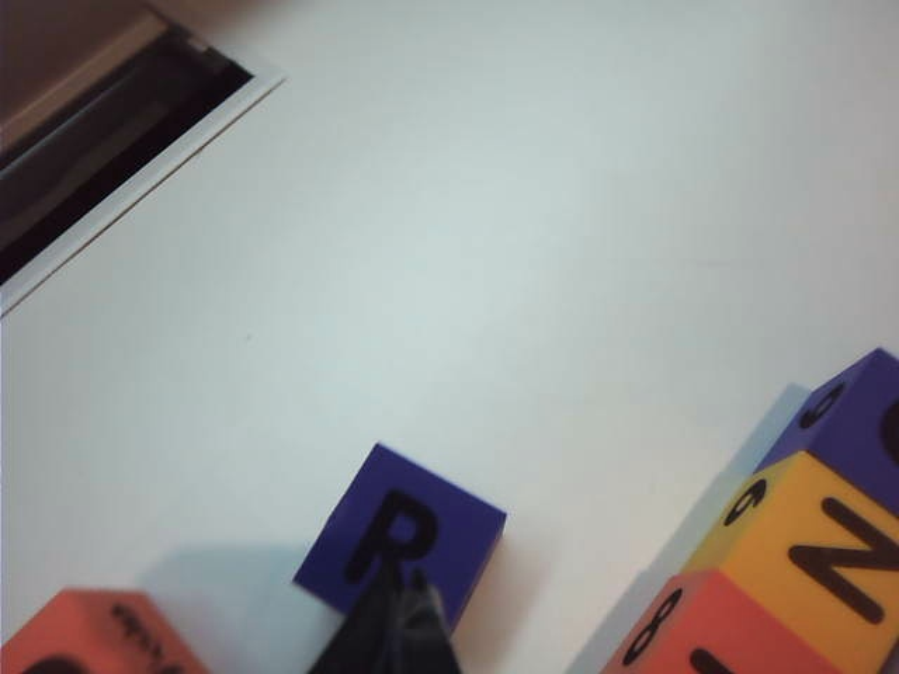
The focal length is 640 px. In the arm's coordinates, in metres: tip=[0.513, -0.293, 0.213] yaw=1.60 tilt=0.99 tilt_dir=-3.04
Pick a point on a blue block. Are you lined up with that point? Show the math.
Blue block: at (401, 511)
Going straight down, the gripper lands at: (479, 639)
Error right in the picture ≈ -0.021 m
Error up in the picture ≈ 0.036 m
Picture right, in the arm's axes = (cos(yaw), sin(yaw)) = (cos(1.60), sin(1.60)) = (-0.029, 1.000)
Picture up, in the arm's axes = (-sin(yaw), cos(yaw)) = (-1.000, -0.029)
Move = error right × picture right + error up × picture up = -0.021 × (-0.029, 1.000) + 0.036 × (-1.000, -0.029) = (-0.035, -0.022) m
Goal = tip + move = (0.513, -0.293) + (-0.035, -0.022) = (0.478, -0.315) m
Distance to move = √((-0.035)² + (-0.022)²) = 0.041 m
Lined up (within 0.02 m)? 0.041 ≥ 0.02, so no
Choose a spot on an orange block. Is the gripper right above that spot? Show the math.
Orange block: at (89, 631)
Going straight down, the gripper lands at: (479, 639)
Error right in the picture ≈ -0.114 m
Error up in the picture ≈ -0.002 m
Picture right, in the arm's axes = (cos(yaw), sin(yaw)) = (cos(1.60), sin(1.60)) = (-0.029, 1.000)
Picture up, in the arm's axes = (-sin(yaw), cos(yaw)) = (-1.000, -0.029)
Move = error right × picture right + error up × picture up = -0.114 × (-0.029, 1.000) + (-0.002) × (-1.000, -0.029) = (0.005, -0.114) m
Goal = tip + move = (0.513, -0.293) + (0.005, -0.114) = (0.518, -0.407) m
Distance to move = √(0.005² + (-0.114)²) = 0.114 m
Lined up (within 0.02 m)? 0.114 ≥ 0.02, so no
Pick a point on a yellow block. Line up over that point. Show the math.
Yellow block: at (801, 539)
Going straight down, the gripper lands at: (479, 639)
Error right in the picture ≈ 0.104 m
Error up in the picture ≈ 0.029 m
Picture right, in the arm's axes = (cos(yaw), sin(yaw)) = (cos(1.60), sin(1.60)) = (-0.029, 1.000)
Picture up, in the arm's axes = (-sin(yaw), cos(yaw)) = (-1.000, -0.029)
Move = error right × picture right + error up × picture up = 0.104 × (-0.029, 1.000) + 0.029 × (-1.000, -0.029) = (-0.032, 0.103) m
Goal = tip + move = (0.513, -0.293) + (-0.032, 0.103) = (0.481, -0.190) m
Distance to move = √((-0.032)² + 0.103²) = 0.108 m
Lined up before the move (within 0.02 m)? 0.108 ≥ 0.02, so no
